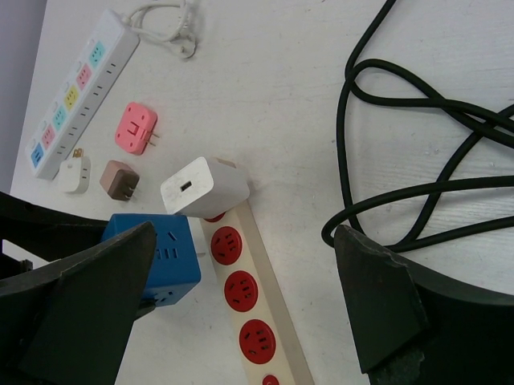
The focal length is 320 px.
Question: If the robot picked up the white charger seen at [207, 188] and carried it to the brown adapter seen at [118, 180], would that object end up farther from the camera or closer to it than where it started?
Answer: farther

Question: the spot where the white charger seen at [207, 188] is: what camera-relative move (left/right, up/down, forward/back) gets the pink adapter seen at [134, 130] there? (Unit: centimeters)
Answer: right by 12.7, down by 8.3 and back by 17.7

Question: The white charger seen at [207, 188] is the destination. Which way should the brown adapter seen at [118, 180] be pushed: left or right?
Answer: right

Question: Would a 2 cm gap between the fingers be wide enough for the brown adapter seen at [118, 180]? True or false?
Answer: False

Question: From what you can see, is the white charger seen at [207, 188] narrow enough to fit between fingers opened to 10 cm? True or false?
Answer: True

